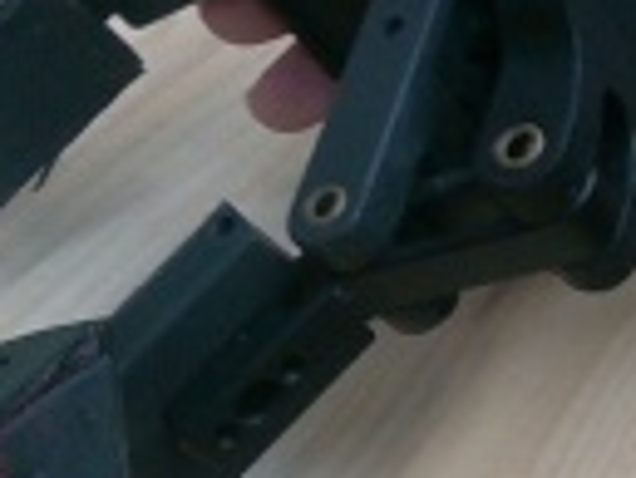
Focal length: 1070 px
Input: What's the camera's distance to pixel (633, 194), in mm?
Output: Roughly 110 mm
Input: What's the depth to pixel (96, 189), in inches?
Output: Roughly 9.6 in
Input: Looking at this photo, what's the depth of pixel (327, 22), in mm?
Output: Roughly 193 mm
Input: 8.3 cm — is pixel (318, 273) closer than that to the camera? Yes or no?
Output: No
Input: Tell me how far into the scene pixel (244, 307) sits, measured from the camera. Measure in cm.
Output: Roughly 11.8 cm
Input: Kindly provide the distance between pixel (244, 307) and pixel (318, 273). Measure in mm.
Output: Roughly 9 mm
